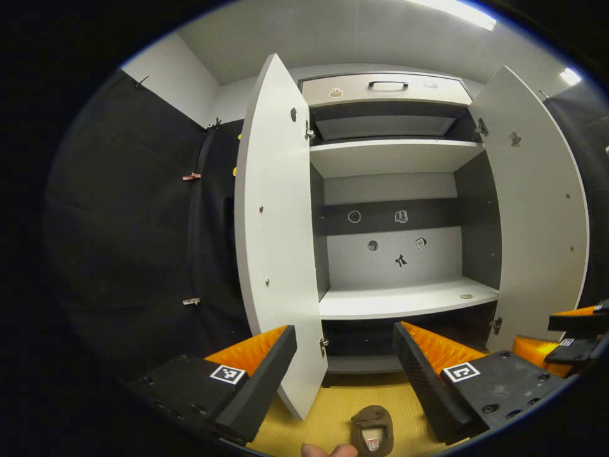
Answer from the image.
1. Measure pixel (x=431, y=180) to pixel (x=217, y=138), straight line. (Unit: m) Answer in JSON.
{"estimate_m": 1.236}
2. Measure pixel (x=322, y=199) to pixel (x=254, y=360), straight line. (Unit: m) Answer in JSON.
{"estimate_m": 0.647}
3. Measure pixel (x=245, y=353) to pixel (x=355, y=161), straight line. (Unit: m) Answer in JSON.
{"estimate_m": 0.592}
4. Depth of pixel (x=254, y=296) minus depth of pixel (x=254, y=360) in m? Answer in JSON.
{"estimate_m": 0.111}
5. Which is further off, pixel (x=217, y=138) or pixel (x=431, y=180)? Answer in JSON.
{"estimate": "pixel (x=217, y=138)"}
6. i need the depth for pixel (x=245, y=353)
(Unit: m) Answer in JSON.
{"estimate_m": 0.102}
